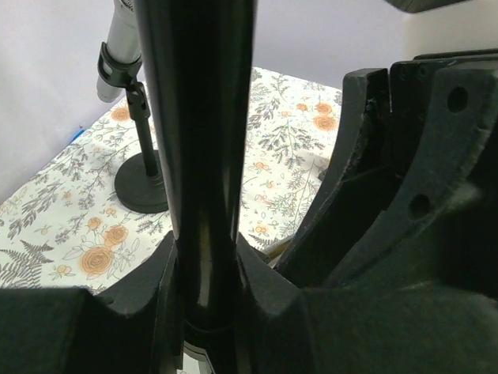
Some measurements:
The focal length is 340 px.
[request] is the mic holder located at (x=138, y=180) on the gripper's right side
(Y/N)
[reply] N
[request] For alignment with the silver mic located at (x=124, y=51), what lateral step should the arm take in centimetres? Roughly is fine.
[reply] 8 cm to the left
[request] Along the approach direction, how far must the gripper still advance to reach the silver mic located at (x=124, y=51) in centimetres? Roughly is fine.
[reply] 22 cm
